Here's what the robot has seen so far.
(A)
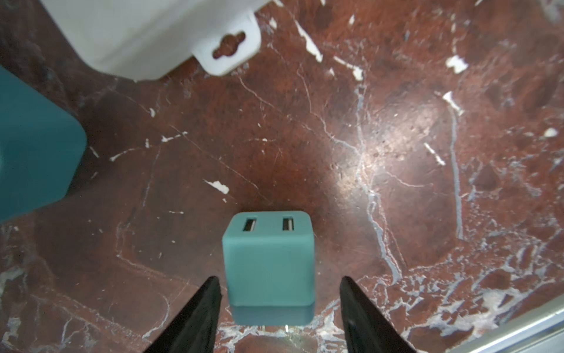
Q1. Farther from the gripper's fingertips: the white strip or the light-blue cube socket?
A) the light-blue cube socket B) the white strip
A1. B)

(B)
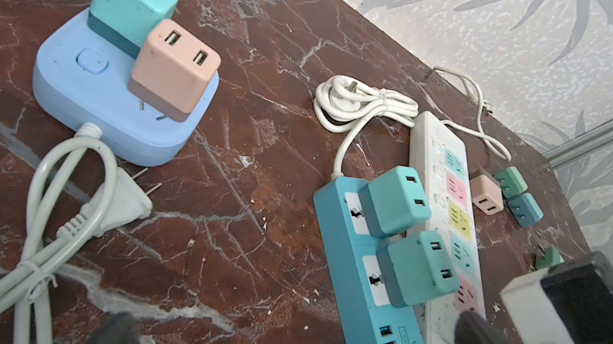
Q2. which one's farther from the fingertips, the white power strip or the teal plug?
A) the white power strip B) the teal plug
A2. A)

